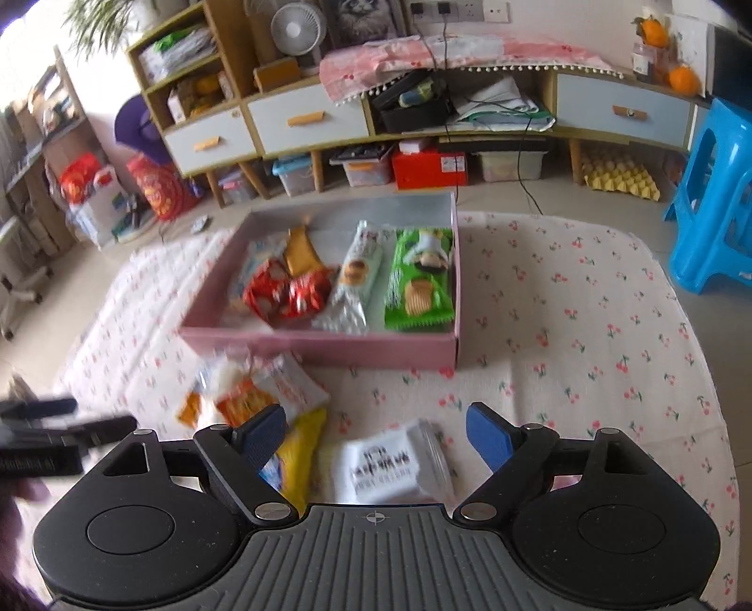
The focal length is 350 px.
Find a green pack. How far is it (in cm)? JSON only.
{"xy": [419, 295], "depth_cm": 27.7}
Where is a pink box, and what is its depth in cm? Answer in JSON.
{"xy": [411, 211], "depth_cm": 38.0}
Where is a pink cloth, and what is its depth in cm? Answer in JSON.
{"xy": [348, 73], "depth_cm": 79.1}
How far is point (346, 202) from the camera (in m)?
0.386
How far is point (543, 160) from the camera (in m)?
1.006
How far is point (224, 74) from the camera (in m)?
0.916
